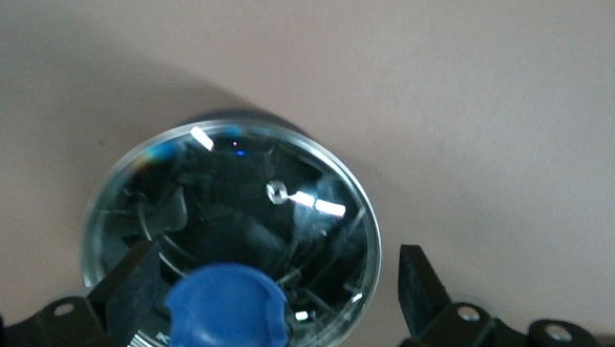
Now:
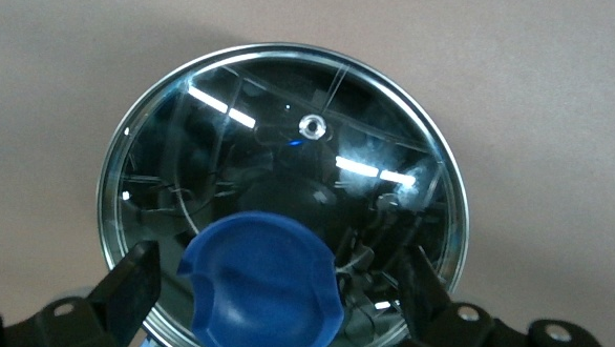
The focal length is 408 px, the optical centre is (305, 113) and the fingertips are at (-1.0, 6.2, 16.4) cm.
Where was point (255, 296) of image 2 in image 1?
[221, 322]
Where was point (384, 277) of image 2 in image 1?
[306, 293]
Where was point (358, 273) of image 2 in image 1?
[287, 290]
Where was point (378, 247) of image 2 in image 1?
[305, 269]
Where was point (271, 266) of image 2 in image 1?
[236, 302]
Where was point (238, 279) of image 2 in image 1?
[210, 310]
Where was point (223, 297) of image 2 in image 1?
[196, 322]
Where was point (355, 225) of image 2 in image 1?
[290, 253]
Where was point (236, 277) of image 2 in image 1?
[208, 309]
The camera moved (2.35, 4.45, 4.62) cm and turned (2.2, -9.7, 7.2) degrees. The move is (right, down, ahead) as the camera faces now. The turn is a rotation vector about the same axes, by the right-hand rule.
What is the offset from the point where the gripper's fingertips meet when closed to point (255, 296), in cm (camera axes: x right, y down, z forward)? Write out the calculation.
In image 1: (221, 322)
Lens distortion: small
Corrected for the turn = (221, 322) rotated by (-2.2, 9.7, -7.2) degrees = (318, 344)
Disparity in x = 318 − 255 = 63 px
Pixels from centre = 318 − 305 = 13 px
Depth = (focal length × move right − pixels from centre × move ahead) / disparity = (408 × 2.35 − 13 × 4.62) / 63 = (958.8 − 60.06) / 63 = 898.74 / 63 = 14.3 cm
Right of the camera = (x − centre x) × depth / focal length = (255 − 305) × 14.3 / 408 = -1.8 cm
Down from the camera = (y − centre y) × depth / focal length = (296 − 113) × 14.3 / 408 = 6.4 cm
Offset = (right, down, depth) − fingertips = (-1.8, 6.4, 14.3) − (-1.0, 6.2, 16.4) = (-0.8, 0.2, -2.1) cm
Would closing now pinch that exact spot? yes
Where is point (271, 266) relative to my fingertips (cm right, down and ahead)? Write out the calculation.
In image 1: (236, 302)
Lens distortion: small
Corrected for the turn = (236, 302) rotated by (-2.2, 9.7, -7.2) degrees = (330, 322)
Disparity in x = 330 − 271 = 59 px
Pixels from centre = 330 − 305 = 25 px
Depth = (focal length × move right − pixels from centre × move ahead) / disparity = (408 × 2.35 − 25 × 4.62) / 59 = (958.8 − 115.5) / 59 = 843.3 / 59 = 14.3 cm
Right of the camera = (x − centre x) × depth / focal length = (271 − 305) × 14.3 / 408 = -1.2 cm
Down from the camera = (y − centre y) × depth / focal length = (266 − 113) × 14.3 / 408 = 5.4 cm
Offset = (right, down, depth) − fingertips = (-1.2, 5.4, 14.3) − (-1.0, 6.2, 16.4) = (-0.2, -0.8, -2.1) cm
Would closing now pinch that exact spot? maybe
